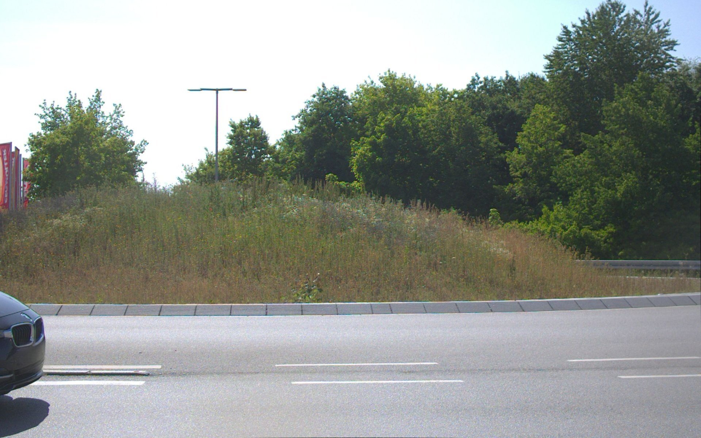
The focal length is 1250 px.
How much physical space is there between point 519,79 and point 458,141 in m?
7.31

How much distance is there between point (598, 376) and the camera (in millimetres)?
11369

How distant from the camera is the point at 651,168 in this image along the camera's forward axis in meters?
55.1

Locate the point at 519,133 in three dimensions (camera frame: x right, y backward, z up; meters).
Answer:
(9.91, -72.40, 4.65)

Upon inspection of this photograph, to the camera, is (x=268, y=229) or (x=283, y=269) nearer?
(x=283, y=269)

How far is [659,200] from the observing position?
52293 millimetres

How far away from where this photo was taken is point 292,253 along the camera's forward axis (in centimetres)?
2518

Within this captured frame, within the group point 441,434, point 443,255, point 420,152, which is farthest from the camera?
point 420,152

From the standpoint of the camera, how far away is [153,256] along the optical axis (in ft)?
82.2

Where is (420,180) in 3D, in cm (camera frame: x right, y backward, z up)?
(417, -7190, 195)

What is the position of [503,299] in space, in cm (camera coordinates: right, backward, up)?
(245, -1975, -132)

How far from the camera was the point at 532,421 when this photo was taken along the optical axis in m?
8.87

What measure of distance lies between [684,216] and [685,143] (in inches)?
194

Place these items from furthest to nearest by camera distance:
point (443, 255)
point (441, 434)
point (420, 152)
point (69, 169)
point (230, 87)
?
point (69, 169)
point (420, 152)
point (230, 87)
point (443, 255)
point (441, 434)

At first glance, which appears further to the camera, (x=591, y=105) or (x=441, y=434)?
(x=591, y=105)

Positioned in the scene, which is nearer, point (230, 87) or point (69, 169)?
point (230, 87)

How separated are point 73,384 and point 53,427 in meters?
2.08

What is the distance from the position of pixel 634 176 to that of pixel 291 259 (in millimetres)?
36203

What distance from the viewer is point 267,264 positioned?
24647 millimetres

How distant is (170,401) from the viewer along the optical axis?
980cm

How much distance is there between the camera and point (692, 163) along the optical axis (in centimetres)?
5519

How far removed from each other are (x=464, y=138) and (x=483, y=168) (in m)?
4.09

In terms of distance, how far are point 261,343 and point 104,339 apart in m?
1.94
